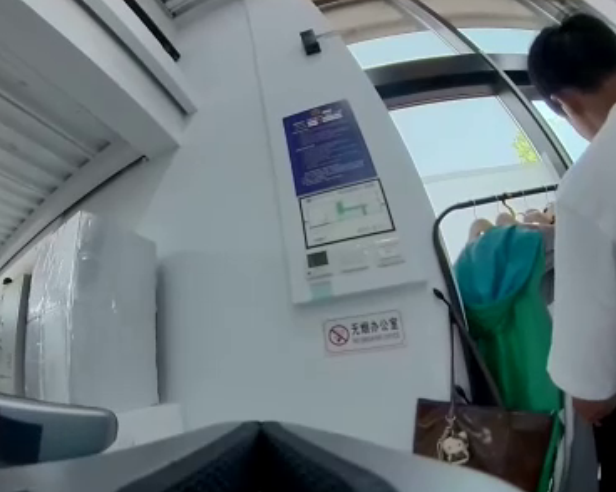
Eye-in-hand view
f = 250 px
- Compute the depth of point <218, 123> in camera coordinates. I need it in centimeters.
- approx. 135.6 cm
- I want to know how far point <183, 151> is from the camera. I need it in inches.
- approx. 53.0 in
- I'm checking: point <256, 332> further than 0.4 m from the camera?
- yes
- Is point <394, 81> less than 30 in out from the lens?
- no
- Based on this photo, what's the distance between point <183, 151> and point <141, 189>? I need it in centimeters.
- approx. 34.6 cm
